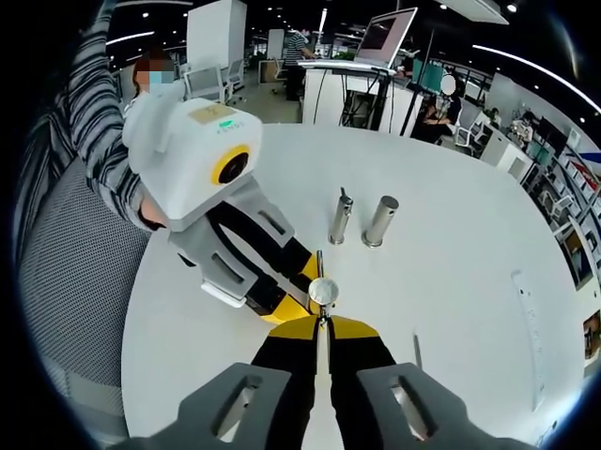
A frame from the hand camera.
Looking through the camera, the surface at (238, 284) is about 0.119 m away.
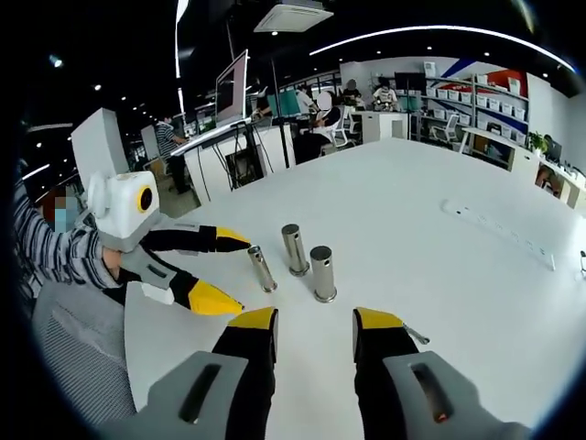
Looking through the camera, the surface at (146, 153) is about 3.103 m away.
